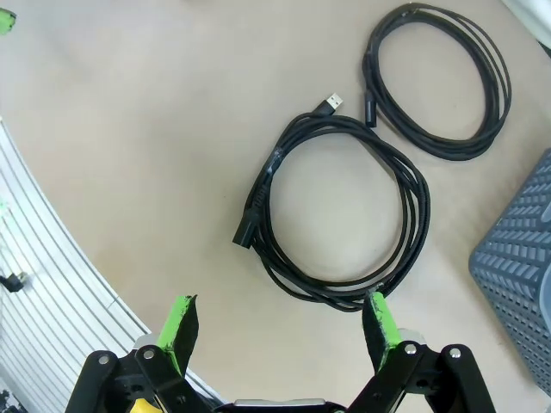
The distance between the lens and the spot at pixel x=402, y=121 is 26.8 centimetres.
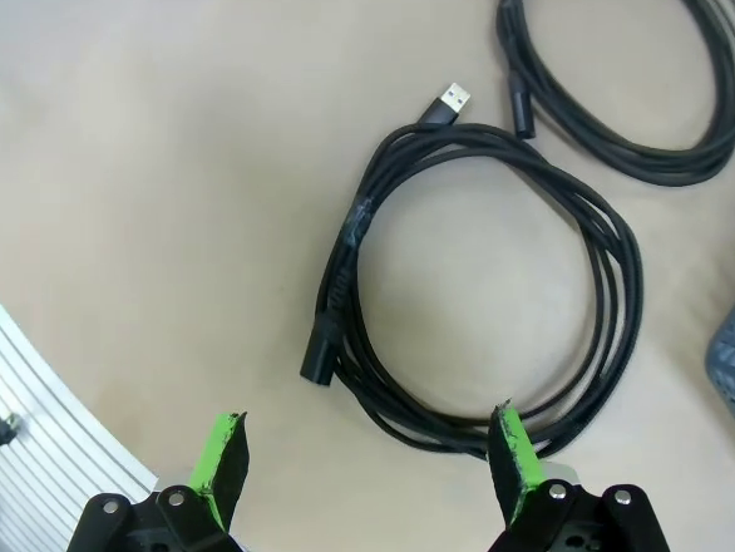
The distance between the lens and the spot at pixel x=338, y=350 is 20.9 centimetres.
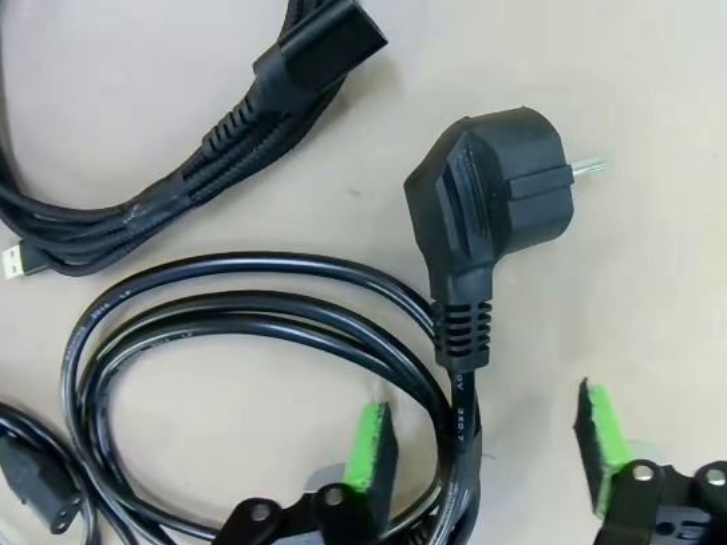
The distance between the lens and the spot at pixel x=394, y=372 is 15.1 centimetres.
